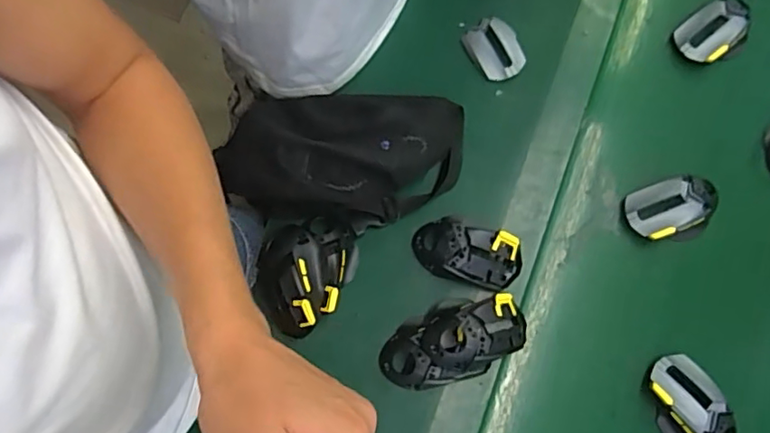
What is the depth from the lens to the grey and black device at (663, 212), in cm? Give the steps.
Opposite edges: (625, 223), (716, 191)
Actual size across the line of sight ≈ 11.3 cm
Apparent size = √((716 − 625)² + (223 − 191)²) = 96 px
Focal length ≈ 570 px
Depth = focal length × actual size / apparent size = 570 × 11.3 / 96 = 67.1 cm
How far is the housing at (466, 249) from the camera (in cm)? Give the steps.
Opposite edges: (412, 236), (522, 267)
Actual size across the line of sight ≈ 12.8 cm
Apparent size = √((522 − 412)² + (267 − 236)²) = 114 px
Depth = focal length × actual size / apparent size = 570 × 12.8 / 114 = 64.0 cm
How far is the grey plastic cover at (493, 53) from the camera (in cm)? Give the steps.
Opposite edges: (480, 20), (516, 76)
Actual size across the line of sight ≈ 8.1 cm
Apparent size = √((516 − 480)² + (76 − 20)²) = 67 px
Depth = focal length × actual size / apparent size = 570 × 8.1 / 67 = 68.9 cm
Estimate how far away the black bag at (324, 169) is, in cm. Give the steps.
Opposite edges: (213, 158), (463, 158)
Actual size across the line of sight ≈ 27.8 cm
Apparent size = 463 − 213 = 250 px
Depth = focal length × actual size / apparent size = 570 × 27.8 / 250 = 63.4 cm
